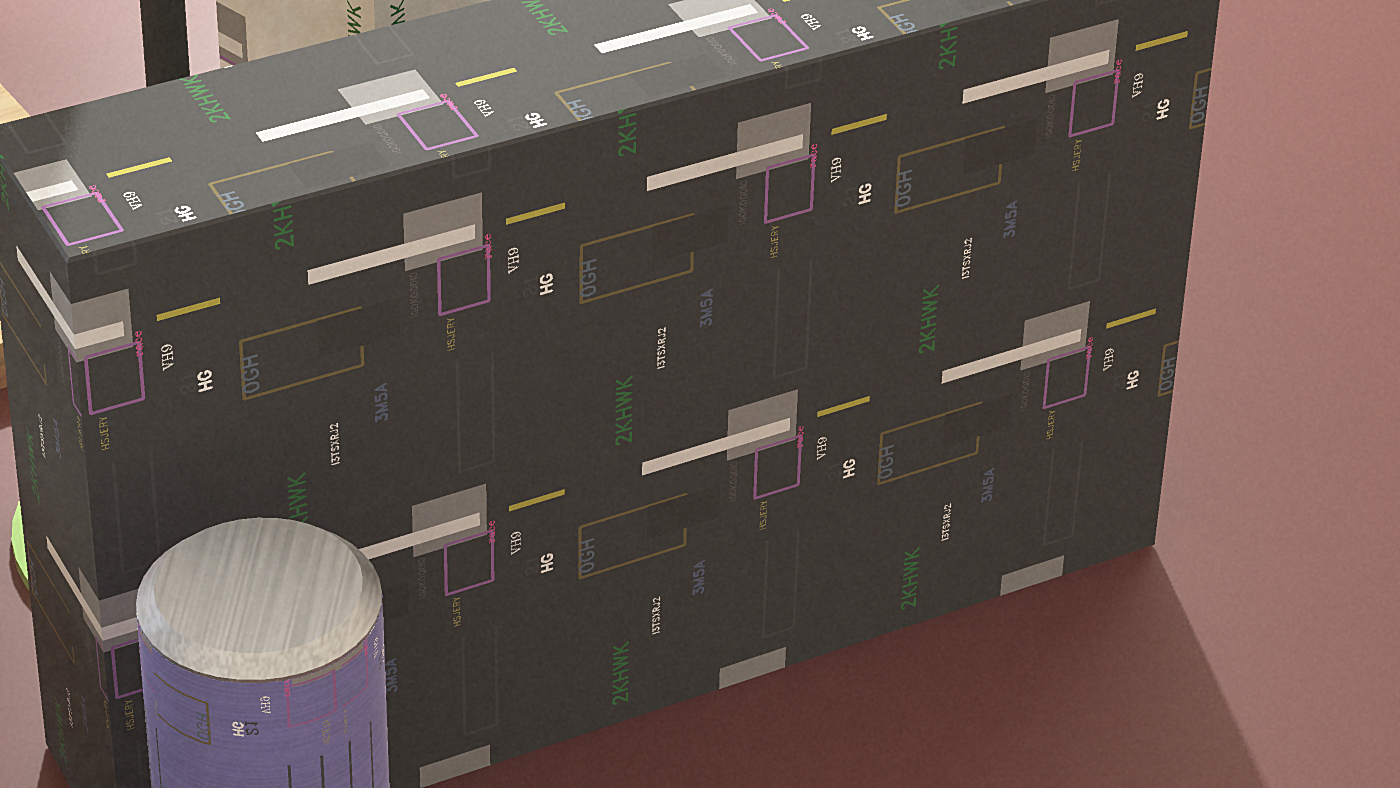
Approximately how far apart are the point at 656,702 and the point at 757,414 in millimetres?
89

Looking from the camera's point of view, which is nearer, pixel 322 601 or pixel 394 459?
pixel 322 601

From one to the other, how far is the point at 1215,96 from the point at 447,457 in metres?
0.405

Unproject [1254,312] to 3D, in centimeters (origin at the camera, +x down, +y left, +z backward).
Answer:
(-2.4, -16.3, -116.8)

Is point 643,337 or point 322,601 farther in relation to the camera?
point 643,337

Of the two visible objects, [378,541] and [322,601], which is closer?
[322,601]

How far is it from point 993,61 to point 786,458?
11.6 centimetres

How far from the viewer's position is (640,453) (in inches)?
38.15

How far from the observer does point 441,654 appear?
0.976m

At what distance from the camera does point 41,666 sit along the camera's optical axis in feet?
3.245

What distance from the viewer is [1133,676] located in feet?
3.412

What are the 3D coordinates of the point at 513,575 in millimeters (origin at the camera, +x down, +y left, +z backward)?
(45, 46, -972)

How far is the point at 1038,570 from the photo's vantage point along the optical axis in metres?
1.065

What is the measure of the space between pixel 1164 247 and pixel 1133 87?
0.055 m

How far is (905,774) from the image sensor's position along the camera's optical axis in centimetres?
100.9

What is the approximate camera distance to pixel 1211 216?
1207mm

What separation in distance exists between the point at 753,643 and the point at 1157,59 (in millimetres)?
184

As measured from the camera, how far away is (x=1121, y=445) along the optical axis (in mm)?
1052

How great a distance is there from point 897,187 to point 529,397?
103 mm

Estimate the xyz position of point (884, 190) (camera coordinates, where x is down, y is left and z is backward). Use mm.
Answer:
(-49, -45, -957)

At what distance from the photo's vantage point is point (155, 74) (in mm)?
1093
